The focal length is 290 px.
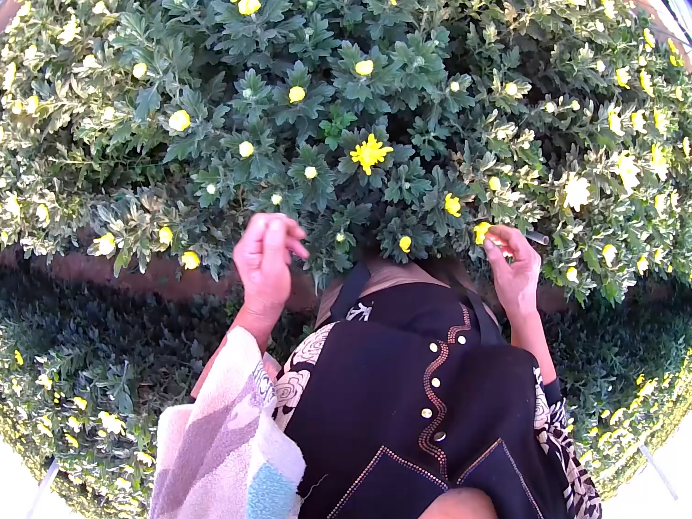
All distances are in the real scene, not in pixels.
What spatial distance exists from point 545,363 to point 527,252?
0.567ft

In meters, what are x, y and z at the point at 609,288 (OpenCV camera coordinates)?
(0.615, 0.065, 0.447)

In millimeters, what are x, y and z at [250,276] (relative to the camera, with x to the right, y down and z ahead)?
(-110, 19, 319)

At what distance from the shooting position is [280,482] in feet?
0.372

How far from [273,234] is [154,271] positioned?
4.344 ft

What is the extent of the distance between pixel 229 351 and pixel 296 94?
1.108 ft

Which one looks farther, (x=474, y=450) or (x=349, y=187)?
(x=349, y=187)

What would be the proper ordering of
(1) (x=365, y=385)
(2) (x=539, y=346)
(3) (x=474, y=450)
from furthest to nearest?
(2) (x=539, y=346)
(1) (x=365, y=385)
(3) (x=474, y=450)

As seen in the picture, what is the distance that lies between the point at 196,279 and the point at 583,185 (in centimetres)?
140.5

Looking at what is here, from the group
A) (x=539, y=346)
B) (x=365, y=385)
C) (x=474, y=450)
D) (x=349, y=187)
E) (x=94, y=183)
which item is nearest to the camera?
(x=474, y=450)

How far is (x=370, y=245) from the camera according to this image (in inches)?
22.79

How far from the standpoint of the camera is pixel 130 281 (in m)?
1.210

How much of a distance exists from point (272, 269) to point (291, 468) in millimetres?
227

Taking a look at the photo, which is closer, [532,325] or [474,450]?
[474,450]

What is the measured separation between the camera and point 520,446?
6.68 inches

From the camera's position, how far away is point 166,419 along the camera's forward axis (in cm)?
23.2

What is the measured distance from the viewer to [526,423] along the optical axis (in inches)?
7.64

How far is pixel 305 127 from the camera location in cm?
41.1

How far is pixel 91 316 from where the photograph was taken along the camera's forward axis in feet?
2.428

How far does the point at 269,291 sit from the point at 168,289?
1221 mm

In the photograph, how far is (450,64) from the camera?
1.798ft

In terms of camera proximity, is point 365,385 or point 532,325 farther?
point 532,325

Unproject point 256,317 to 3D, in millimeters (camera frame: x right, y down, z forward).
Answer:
(-108, 70, 327)
